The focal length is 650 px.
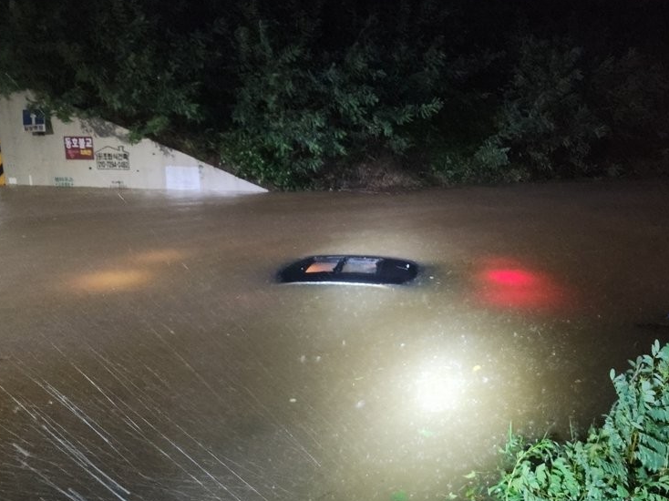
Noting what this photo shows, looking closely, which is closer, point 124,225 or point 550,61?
point 124,225

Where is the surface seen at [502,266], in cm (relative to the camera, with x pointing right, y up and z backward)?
(229, -22, -866)

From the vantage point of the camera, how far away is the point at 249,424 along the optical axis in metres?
4.72

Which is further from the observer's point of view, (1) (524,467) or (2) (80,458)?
(2) (80,458)

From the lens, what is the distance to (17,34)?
1561 centimetres

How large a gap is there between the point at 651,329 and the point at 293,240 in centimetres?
575

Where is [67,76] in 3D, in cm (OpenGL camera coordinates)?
(-657, 429, -1662)

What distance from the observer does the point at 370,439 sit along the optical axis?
4377 mm

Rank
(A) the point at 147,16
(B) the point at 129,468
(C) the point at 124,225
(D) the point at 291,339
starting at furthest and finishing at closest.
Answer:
1. (A) the point at 147,16
2. (C) the point at 124,225
3. (D) the point at 291,339
4. (B) the point at 129,468

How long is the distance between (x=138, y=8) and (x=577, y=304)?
39.7 ft

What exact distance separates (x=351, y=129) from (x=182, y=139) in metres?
4.26

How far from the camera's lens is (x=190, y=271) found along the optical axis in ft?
28.7

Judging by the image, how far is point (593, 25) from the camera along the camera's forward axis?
853 inches

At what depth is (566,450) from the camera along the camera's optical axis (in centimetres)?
346

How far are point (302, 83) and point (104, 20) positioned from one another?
4563 mm

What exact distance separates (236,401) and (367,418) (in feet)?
3.55

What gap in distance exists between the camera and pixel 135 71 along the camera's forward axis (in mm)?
15039

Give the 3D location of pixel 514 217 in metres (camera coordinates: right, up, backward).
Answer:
(3.52, 0.65, -12.43)

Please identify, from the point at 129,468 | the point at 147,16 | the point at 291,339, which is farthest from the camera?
the point at 147,16

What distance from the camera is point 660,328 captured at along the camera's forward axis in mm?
6136

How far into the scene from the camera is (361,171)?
1684cm

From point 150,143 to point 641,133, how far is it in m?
14.2

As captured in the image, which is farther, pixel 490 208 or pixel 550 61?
pixel 550 61
